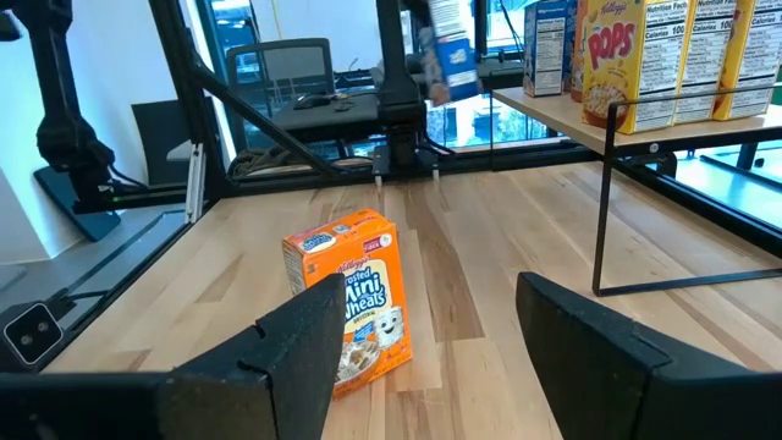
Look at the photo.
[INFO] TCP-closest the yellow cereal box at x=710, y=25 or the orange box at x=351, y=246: The orange box
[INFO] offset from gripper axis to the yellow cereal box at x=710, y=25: 9.5 inches right, 3.6 inches up
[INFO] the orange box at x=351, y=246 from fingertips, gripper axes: 1.7 inches left, 2.2 inches down, 6.0 inches forward
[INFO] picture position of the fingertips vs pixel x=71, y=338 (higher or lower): Higher
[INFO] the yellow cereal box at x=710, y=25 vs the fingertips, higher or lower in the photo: Higher
